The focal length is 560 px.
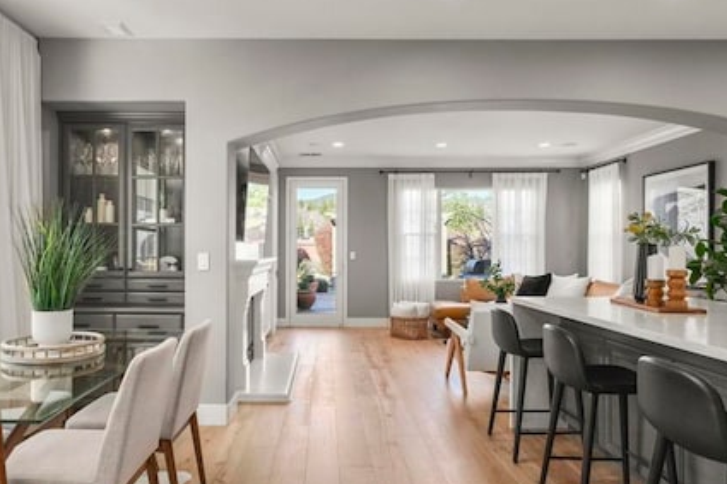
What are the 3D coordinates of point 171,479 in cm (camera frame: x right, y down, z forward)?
(-84, 104, 238)

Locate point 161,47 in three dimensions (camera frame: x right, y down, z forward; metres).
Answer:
(-1.45, -1.39, 3.89)

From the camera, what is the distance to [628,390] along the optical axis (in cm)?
258

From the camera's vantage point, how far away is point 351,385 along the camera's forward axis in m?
5.02

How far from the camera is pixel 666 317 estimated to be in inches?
113

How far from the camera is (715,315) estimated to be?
2.98m

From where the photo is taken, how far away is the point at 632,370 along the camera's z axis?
2899mm

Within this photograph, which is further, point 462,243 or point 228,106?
point 462,243

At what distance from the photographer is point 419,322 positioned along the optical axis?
7.70 m

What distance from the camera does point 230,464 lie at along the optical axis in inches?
124

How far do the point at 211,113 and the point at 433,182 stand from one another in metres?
5.32

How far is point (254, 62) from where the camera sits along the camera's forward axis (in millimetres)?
3937

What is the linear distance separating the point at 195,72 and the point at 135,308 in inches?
70.8

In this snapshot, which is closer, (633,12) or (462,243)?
(633,12)

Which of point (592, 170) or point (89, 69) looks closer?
point (89, 69)

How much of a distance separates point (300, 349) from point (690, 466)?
15.3ft

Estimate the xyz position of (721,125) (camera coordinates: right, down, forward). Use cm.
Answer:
(258, -84, 425)

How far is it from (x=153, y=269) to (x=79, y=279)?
1.77m

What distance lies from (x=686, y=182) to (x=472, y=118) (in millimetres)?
2483

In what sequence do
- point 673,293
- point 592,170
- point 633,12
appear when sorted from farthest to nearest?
point 592,170
point 633,12
point 673,293

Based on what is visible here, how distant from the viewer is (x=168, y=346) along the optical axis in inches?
78.8

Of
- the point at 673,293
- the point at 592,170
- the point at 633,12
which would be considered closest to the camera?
the point at 673,293

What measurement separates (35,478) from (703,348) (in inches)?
91.3
